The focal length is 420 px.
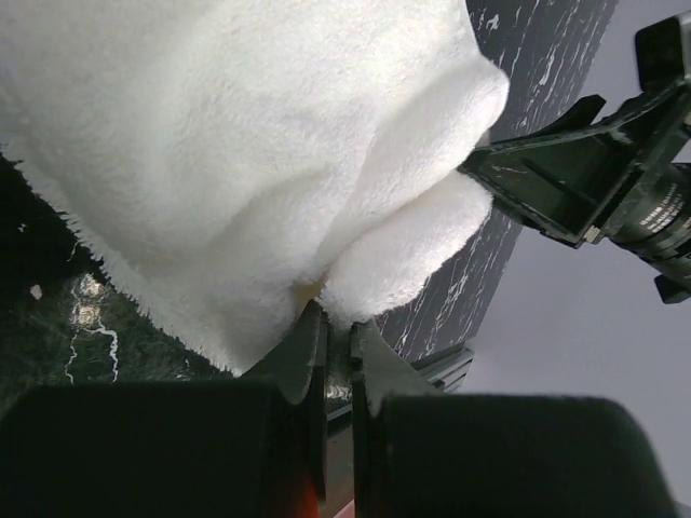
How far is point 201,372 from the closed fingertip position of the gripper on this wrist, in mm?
74

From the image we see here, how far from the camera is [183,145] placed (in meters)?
0.122

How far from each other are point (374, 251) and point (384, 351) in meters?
0.042

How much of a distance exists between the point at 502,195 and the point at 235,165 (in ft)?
0.559

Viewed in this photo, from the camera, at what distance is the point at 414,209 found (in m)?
0.153

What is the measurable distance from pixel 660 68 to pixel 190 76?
11.55 inches

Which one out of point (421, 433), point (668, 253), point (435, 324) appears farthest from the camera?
point (435, 324)

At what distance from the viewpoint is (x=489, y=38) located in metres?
0.295

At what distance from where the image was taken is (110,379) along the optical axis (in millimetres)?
143

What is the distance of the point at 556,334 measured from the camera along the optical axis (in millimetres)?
722

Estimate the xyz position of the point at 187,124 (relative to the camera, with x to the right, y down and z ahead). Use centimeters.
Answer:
(-4.7, -4.0, 12.2)

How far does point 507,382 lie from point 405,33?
0.729 m

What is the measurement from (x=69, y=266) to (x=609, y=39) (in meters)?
0.857

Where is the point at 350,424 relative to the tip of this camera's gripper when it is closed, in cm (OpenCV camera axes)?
(0.5, 12.0, 21.3)

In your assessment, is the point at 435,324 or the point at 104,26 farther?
the point at 435,324

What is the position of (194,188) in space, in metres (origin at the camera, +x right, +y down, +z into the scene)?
(-0.046, -0.023, 0.127)

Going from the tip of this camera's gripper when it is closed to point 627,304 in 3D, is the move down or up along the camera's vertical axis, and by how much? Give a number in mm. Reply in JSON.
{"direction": "down", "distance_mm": 48}

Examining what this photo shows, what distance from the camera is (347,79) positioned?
0.150 metres

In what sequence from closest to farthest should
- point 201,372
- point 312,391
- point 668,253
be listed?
1. point 312,391
2. point 201,372
3. point 668,253

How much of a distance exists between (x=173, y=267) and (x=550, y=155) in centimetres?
21.4

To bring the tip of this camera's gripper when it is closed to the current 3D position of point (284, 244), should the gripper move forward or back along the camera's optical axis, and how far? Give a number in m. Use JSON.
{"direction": "back", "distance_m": 0.023}

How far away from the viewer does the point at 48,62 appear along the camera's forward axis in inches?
3.59

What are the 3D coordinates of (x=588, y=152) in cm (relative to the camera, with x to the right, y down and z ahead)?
(13.9, -6.4, 24.0)

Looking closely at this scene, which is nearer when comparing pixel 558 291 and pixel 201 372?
pixel 201 372

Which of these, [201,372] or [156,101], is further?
[201,372]

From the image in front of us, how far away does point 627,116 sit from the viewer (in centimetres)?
22.9

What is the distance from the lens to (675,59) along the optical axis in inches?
10.03
